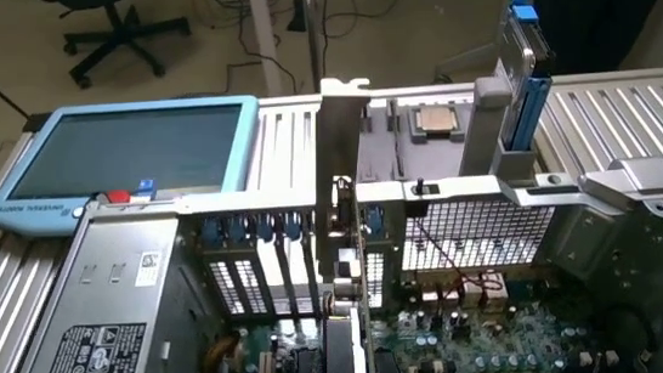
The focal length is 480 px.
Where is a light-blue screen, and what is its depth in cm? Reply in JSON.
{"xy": [125, 150], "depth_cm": 60.3}
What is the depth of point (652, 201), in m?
0.307
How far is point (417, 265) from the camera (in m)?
0.411
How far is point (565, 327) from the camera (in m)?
0.408
